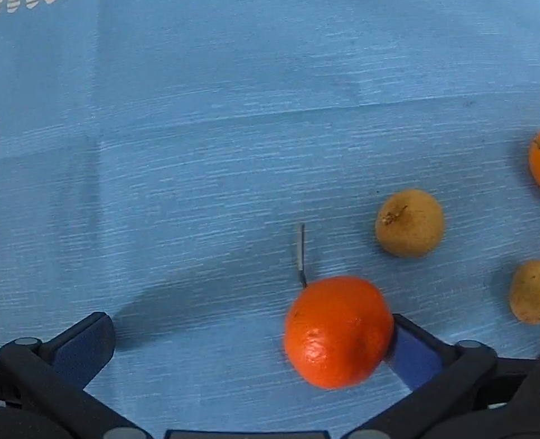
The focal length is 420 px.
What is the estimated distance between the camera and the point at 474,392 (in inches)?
3.05

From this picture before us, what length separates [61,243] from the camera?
6.13 inches

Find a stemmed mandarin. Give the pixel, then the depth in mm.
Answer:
[337,330], 124 mm

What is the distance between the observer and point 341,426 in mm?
139

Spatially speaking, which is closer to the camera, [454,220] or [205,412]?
[205,412]

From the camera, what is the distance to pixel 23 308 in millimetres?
146

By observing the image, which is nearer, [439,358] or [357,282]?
[439,358]

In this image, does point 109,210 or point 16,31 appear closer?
point 109,210

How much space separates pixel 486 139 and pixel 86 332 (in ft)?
0.617

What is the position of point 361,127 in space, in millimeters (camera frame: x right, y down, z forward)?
(41, -40, 178)

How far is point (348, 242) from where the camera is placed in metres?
0.162

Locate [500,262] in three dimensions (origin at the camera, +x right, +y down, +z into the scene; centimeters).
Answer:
(10.1, 1.9, 16.1)

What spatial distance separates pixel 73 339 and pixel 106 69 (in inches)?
5.32

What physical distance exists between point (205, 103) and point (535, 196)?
0.163 m

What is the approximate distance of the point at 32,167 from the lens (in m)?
0.165

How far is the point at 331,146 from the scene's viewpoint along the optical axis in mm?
174

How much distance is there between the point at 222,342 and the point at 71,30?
0.585ft

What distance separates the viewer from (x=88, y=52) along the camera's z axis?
186 mm
